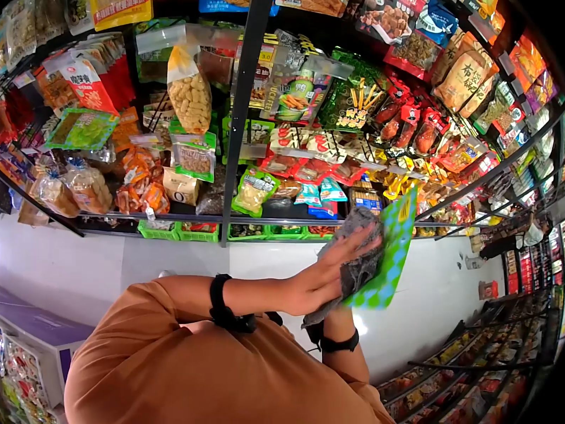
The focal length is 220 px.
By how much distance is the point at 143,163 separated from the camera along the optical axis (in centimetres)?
87.4

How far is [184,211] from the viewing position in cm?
100.0

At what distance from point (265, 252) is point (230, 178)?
1.302 metres

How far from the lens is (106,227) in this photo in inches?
44.26

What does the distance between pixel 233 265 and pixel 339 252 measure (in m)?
1.297

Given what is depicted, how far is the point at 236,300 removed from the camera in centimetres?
29.2

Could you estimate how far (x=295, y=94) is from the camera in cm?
55.1

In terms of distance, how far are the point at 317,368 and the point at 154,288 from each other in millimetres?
285

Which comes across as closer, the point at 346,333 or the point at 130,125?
the point at 346,333

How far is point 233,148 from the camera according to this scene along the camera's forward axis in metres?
0.511

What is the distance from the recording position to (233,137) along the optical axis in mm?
469

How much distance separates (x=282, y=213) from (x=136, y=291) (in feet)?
3.018

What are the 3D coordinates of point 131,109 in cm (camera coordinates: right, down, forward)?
(-49.1, -34.8, 53.4)

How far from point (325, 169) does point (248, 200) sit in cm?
40.2

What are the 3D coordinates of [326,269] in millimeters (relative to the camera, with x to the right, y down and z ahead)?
(60, 76, 282)

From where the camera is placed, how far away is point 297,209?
45.92 inches

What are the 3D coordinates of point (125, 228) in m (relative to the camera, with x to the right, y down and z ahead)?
(-1.046, 0.110, 1.180)

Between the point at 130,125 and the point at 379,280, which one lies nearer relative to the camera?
the point at 379,280

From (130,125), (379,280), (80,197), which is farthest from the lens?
(80,197)

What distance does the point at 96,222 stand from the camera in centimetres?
110.0

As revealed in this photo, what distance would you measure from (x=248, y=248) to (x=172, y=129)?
1.178m

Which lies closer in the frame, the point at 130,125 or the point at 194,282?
the point at 194,282

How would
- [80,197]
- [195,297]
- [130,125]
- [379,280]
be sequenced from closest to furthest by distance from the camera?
[379,280]
[195,297]
[130,125]
[80,197]
